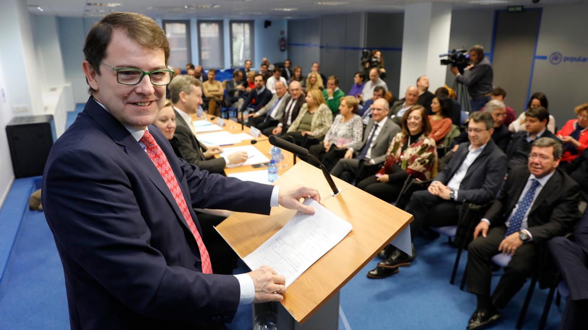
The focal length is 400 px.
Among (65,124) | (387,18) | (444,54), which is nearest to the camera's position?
(444,54)

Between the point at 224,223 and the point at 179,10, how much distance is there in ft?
34.4

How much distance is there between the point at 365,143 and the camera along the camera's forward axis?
4.90 m

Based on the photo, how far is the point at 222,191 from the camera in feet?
5.03

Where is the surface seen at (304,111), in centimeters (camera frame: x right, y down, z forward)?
(17, -82, 610)

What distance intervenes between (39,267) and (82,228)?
3178mm

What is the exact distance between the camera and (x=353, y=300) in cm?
299

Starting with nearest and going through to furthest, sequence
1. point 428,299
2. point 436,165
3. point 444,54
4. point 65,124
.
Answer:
point 428,299 < point 436,165 < point 444,54 < point 65,124

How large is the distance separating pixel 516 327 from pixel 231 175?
228cm

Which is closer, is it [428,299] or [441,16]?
[428,299]

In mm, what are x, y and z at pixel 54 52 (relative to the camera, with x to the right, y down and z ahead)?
(-6458, -3038, 10734)

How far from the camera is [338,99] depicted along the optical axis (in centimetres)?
760

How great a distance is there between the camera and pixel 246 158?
3.38 meters

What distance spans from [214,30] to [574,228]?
1509 centimetres

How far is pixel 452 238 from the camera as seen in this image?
13.0 ft

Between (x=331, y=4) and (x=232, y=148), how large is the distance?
5.64m

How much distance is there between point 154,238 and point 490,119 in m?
3.08

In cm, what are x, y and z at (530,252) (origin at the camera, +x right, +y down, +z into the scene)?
(157, 58, 264)

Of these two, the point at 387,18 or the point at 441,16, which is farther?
the point at 387,18

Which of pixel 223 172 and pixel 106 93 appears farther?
pixel 223 172

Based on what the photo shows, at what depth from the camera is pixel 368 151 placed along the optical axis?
15.5ft

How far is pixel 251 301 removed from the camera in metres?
1.11

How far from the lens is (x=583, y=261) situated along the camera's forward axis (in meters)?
2.38
